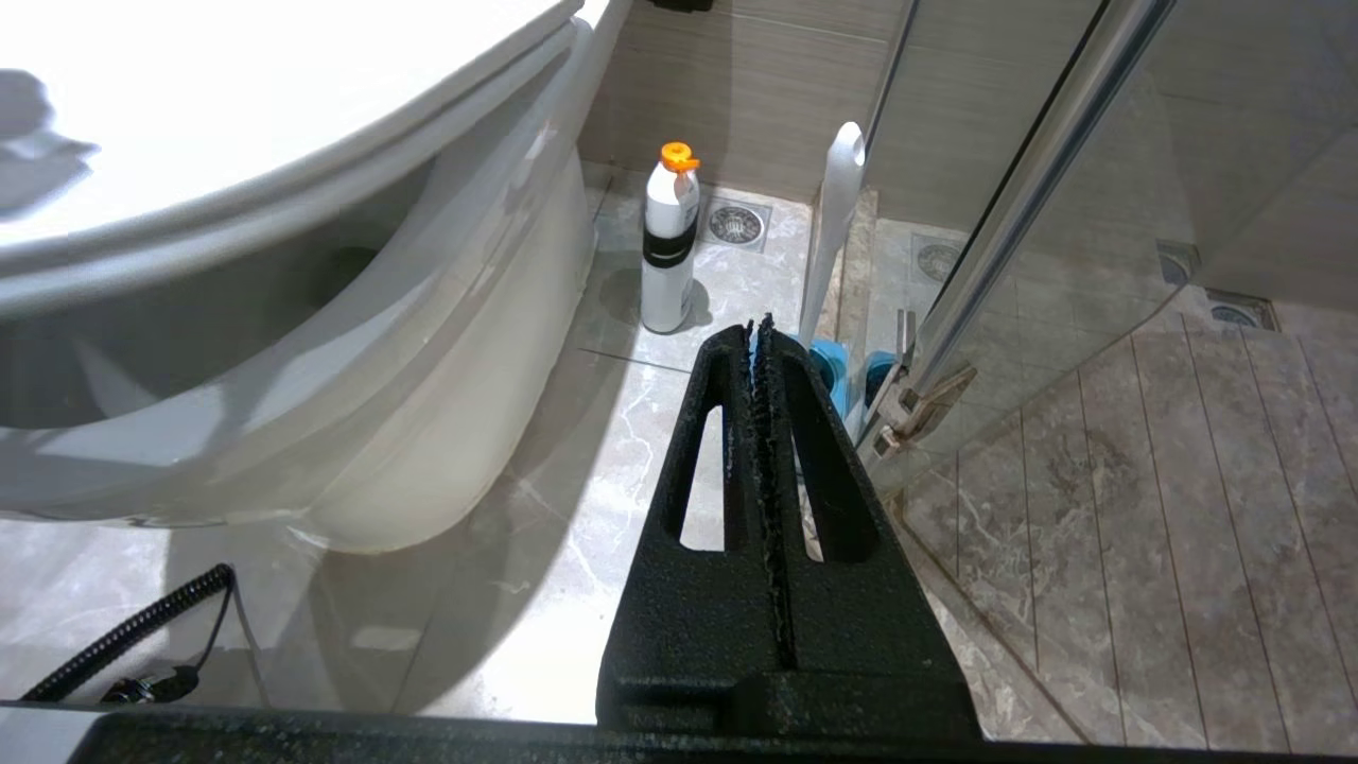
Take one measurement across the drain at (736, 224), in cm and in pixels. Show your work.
Physical span ≈ 7.4 cm
Edges: (709, 224), (763, 224)
Apparent span = 763 - 709 = 54 px
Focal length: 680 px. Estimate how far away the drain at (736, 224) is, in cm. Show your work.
Distance from the camera = focal length × physical span / apparent span = 680 × 7.4 / 54 = 93.2 cm
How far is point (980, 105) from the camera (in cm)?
74.7
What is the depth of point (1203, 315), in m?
0.858
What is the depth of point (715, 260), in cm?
87.0
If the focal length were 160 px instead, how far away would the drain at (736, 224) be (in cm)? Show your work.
Distance from the camera = focal length × physical span / apparent span = 160 × 7.4 / 54 = 21.9 cm
